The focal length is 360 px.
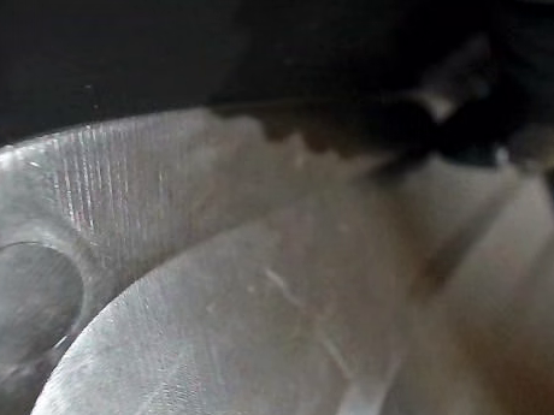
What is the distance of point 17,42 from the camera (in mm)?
85

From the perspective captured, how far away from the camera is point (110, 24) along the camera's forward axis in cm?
9.1

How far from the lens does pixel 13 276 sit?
0.111 m

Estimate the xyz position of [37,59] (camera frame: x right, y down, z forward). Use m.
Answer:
(-0.059, -0.037, 0.092)

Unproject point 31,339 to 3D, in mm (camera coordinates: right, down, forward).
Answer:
(-69, 37, 109)

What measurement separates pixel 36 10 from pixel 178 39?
35 millimetres

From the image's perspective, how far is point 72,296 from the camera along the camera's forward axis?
115 mm

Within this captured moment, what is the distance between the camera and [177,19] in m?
0.097

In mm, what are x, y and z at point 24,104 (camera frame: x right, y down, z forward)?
(-70, -29, 104)

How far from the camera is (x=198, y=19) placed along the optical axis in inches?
3.91

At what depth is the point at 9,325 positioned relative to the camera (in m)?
0.108

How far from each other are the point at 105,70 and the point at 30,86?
0.062 feet

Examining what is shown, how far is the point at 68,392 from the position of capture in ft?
0.343

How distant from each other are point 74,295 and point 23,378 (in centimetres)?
2.3

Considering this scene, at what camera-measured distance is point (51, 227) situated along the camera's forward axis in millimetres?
117
